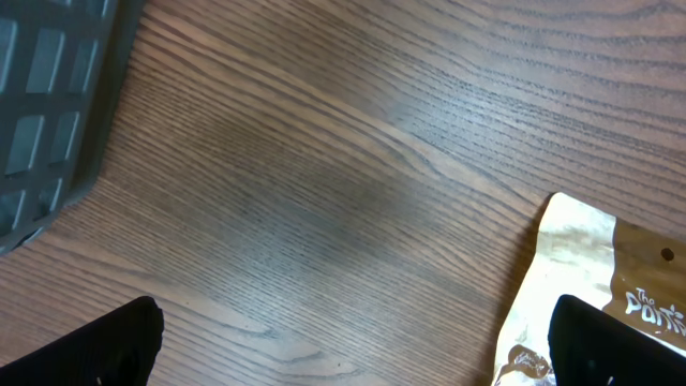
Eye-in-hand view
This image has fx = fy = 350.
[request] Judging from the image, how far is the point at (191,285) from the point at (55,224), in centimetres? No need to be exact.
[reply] 10 centimetres
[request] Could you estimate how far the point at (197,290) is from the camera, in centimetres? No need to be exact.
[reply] 24 centimetres
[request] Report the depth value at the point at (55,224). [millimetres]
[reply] 233 millimetres
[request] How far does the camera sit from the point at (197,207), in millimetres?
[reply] 226 millimetres
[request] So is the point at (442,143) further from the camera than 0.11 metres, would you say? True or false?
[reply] True
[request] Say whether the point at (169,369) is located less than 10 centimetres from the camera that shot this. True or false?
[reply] False
